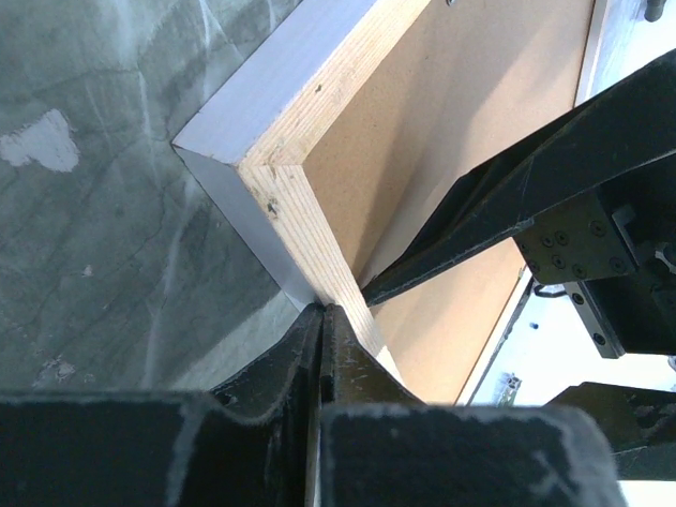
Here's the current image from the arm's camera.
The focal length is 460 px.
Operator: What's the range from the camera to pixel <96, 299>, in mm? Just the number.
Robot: 99
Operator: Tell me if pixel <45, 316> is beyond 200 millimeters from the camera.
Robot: No.
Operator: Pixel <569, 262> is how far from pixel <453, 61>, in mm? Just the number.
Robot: 92
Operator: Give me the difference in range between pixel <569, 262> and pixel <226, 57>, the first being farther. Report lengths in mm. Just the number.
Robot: 80
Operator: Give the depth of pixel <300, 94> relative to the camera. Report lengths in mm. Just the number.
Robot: 100
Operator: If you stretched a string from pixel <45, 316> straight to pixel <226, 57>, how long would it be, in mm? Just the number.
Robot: 67
